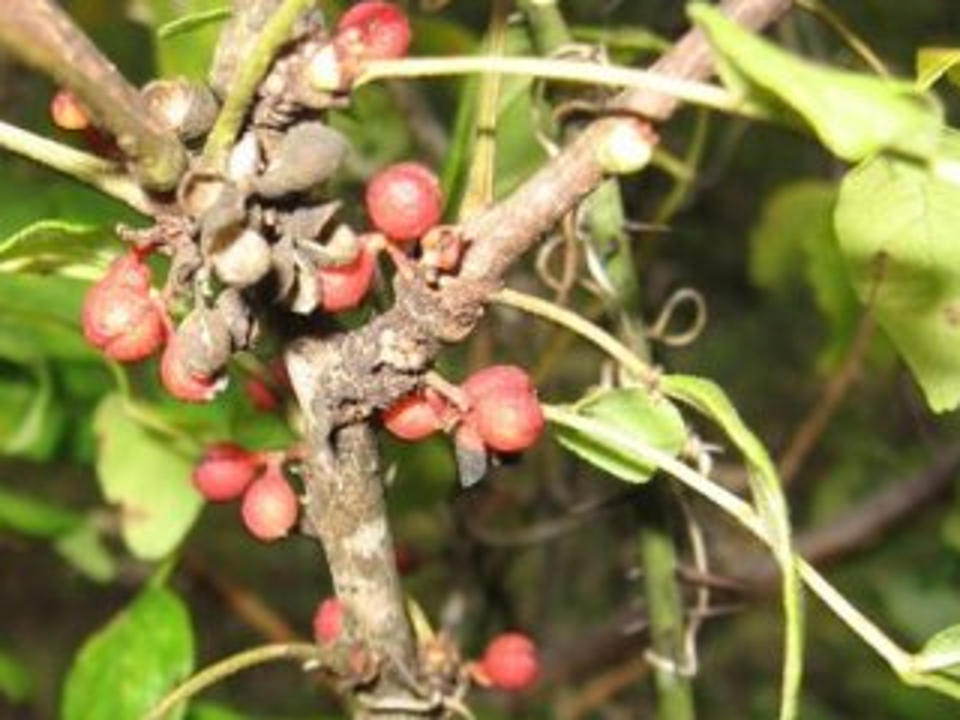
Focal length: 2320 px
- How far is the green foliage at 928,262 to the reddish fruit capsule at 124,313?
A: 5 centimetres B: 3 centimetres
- A
